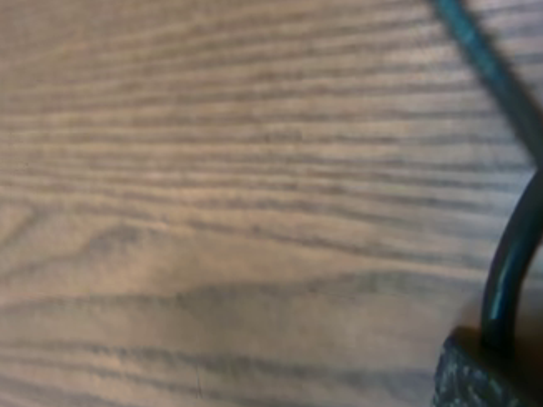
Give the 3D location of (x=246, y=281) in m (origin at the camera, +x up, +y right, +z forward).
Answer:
(-0.019, -0.007, 0.134)

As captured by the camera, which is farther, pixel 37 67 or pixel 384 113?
pixel 37 67

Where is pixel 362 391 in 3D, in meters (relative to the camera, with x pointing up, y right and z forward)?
(-0.039, 0.018, 0.119)

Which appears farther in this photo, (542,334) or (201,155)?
(201,155)

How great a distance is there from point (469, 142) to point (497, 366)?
0.125 feet

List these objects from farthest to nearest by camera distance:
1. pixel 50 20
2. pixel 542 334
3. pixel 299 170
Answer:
pixel 50 20 → pixel 299 170 → pixel 542 334

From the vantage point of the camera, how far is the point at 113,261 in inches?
6.40

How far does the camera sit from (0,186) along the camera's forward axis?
19.9cm

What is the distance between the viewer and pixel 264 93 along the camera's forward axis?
0.127 metres

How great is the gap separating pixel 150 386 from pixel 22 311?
0.071m

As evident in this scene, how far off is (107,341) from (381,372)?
89 mm

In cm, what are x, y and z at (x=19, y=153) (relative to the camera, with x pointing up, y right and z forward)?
(1.8, -9.4, 19.0)

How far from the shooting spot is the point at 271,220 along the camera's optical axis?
12.8 cm

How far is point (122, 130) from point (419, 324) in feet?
0.316

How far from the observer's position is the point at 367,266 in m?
0.116

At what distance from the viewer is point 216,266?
0.139 m

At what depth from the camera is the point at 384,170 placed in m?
0.112

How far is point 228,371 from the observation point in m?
0.139

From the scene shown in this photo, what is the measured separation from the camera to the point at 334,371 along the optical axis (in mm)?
122

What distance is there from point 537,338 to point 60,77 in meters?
0.151

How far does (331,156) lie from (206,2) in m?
0.053

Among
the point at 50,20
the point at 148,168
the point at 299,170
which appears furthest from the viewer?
the point at 50,20

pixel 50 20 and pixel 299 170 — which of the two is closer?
pixel 299 170
